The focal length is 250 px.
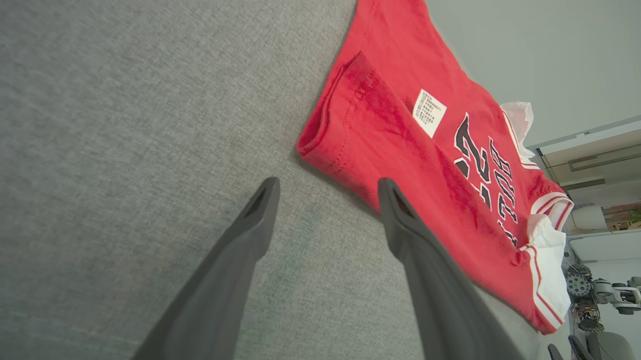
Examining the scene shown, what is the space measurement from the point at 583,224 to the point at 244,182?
14.543ft

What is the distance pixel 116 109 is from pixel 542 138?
3.642ft

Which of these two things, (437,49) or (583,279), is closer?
(437,49)

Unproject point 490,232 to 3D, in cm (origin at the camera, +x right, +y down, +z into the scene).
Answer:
(15.5, 5.5, 22.0)

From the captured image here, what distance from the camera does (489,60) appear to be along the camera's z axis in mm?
659

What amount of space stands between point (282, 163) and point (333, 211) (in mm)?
39

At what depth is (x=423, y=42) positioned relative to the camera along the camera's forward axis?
22.6 cm

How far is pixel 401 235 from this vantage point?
7.9 cm

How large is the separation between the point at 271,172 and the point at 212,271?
0.195 feet

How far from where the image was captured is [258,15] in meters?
0.123

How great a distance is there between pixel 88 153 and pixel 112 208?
0.81 inches

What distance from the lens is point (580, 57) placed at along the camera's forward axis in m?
0.584

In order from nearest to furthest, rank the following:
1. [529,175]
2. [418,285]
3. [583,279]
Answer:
[418,285], [529,175], [583,279]

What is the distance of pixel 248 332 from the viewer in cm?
11.2

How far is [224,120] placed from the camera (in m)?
0.106

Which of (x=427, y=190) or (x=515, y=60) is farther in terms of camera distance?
(x=515, y=60)

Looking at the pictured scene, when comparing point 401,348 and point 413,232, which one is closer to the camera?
point 413,232

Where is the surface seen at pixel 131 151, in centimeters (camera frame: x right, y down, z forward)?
(-6.9, -0.8, 8.8)

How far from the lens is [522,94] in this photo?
710mm

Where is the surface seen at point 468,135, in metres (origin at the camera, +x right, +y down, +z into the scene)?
(0.147, -0.037, 0.243)

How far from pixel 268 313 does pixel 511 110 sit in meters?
0.394

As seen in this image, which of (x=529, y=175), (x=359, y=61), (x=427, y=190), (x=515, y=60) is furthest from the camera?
(x=515, y=60)

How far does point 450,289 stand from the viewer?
6.2 cm
